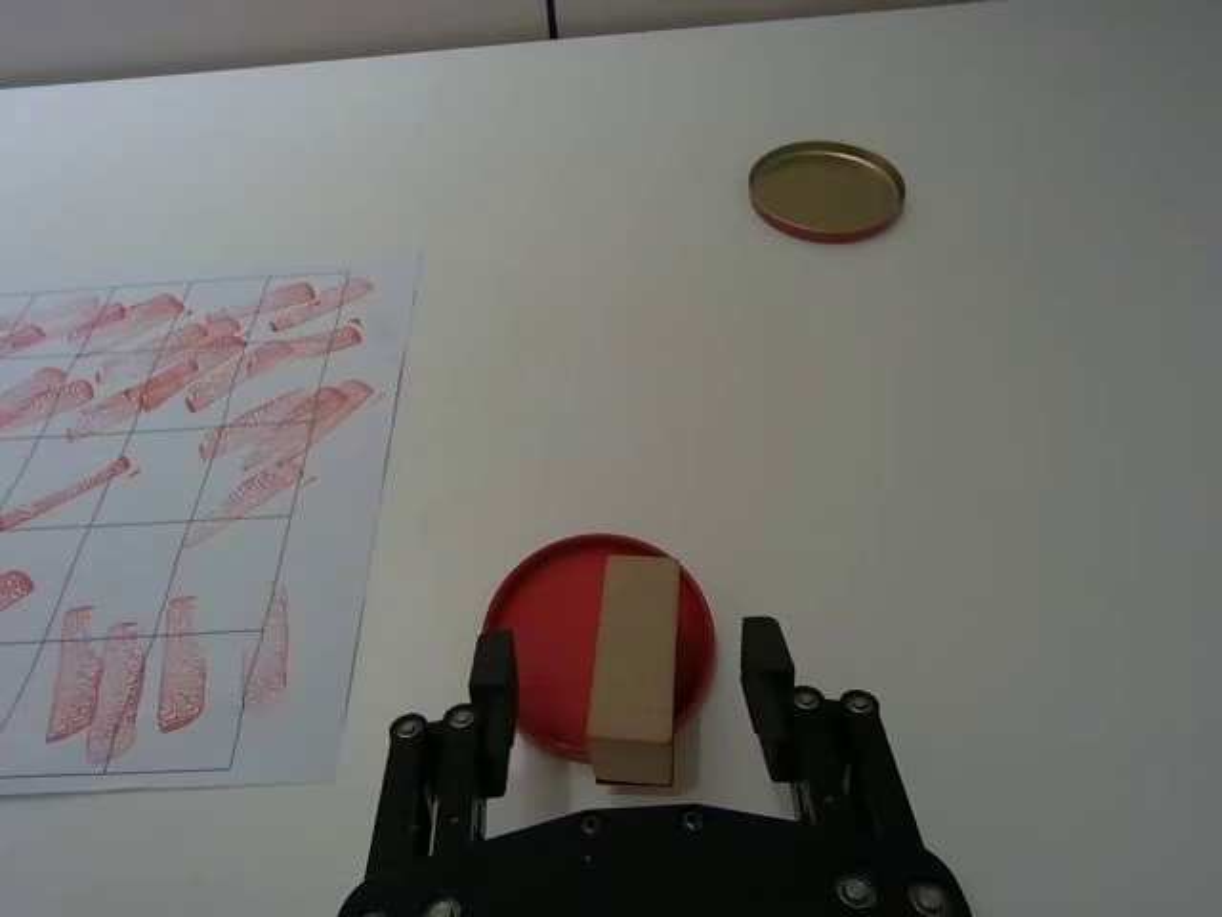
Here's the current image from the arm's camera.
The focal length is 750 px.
Work out how long the stamp is. (Unit: inches) Reply in plain English.
Roughly 2.1 in.
Compared to 0.31 in, is the stamp wider? Write 1 for yes and 0 for no.
1
Give me the depth of the stamp. (Unit: inches) Reply in plain English.
The depth is 7.0 in.
